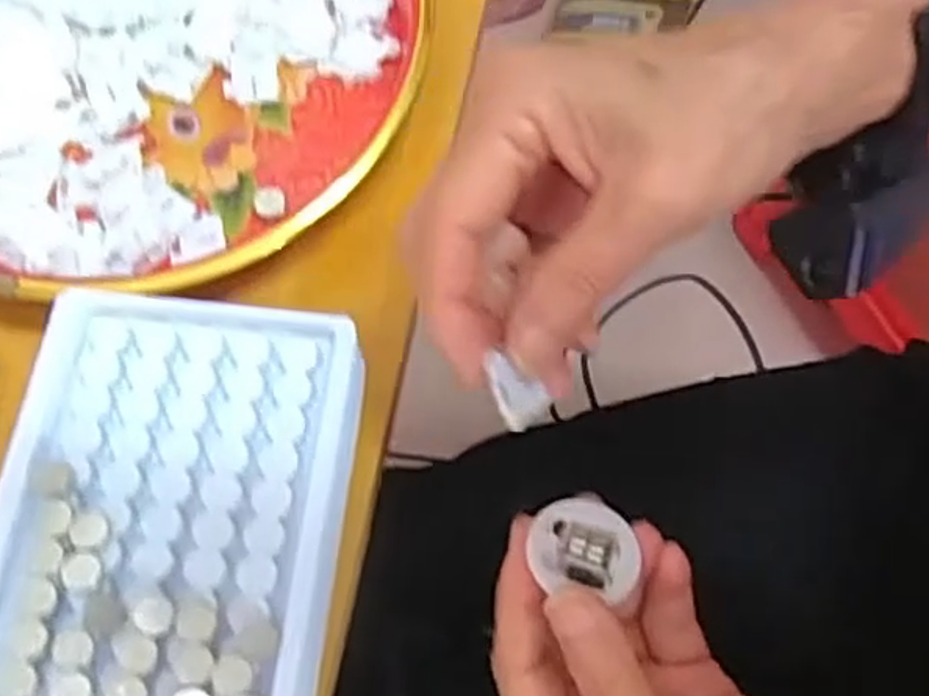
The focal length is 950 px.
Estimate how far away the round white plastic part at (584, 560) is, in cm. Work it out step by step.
Edge pixels: (525, 553), (642, 553)
True size ≈ 3.5 cm
Apparent size = 642 - 525 = 117 px
Depth = focal length * true size / apparent size = 950 * 3.5 / 117 = 28.4 cm
